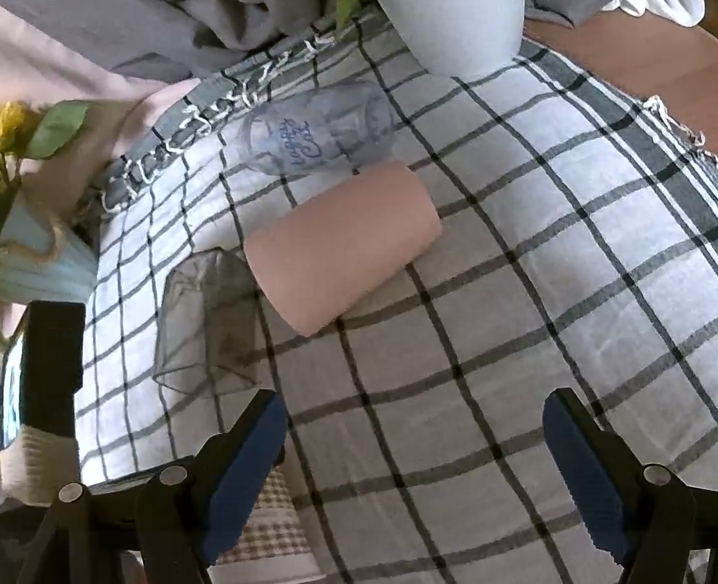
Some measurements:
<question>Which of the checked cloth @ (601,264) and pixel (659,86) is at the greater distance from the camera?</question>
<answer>Pixel (659,86)</answer>
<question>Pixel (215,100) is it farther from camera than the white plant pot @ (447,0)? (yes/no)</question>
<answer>Yes</answer>
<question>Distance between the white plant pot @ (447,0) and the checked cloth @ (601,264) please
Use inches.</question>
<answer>8.6in</answer>
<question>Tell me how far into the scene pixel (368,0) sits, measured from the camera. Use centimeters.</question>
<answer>36.1cm</answer>
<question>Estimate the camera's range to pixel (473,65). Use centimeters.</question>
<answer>29.0cm</answer>
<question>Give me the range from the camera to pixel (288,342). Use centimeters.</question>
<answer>26.8cm</answer>
